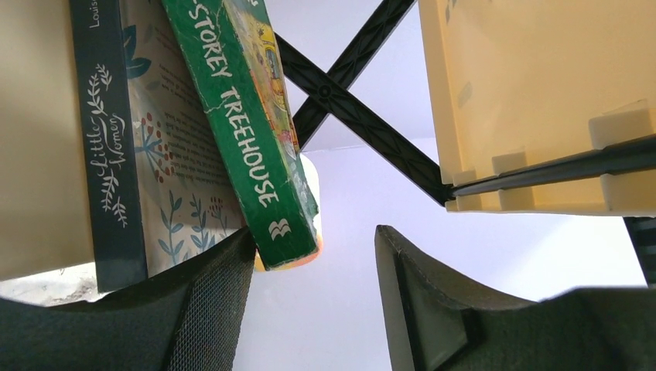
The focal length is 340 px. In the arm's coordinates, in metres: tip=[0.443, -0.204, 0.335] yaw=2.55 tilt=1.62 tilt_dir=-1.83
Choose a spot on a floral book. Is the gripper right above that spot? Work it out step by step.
Floral book: pixel (162, 200)
Going straight down, the gripper lands at: (314, 231)
Error right in the image ≈ -0.025 m
Error up in the image ≈ 0.001 m
Image right, in the arm's axes = (cos(yaw), sin(yaw)) = (cos(2.55), sin(2.55)) = (-0.830, 0.558)
Image up, in the arm's axes = (-sin(yaw), cos(yaw)) = (-0.558, -0.830)
Move = error right * image right + error up * image up = -0.025 * (-0.830, 0.558) + 0.001 * (-0.558, -0.830) = (0.020, -0.015) m
Target = tip + move = (0.443, -0.204) + (0.020, -0.015) = (0.463, -0.219) m
Length of the move = sqrt(0.020^2 + (-0.015)^2) = 0.025 m
Lined up (within 0.02 m)? 0.025 >= 0.02, so no
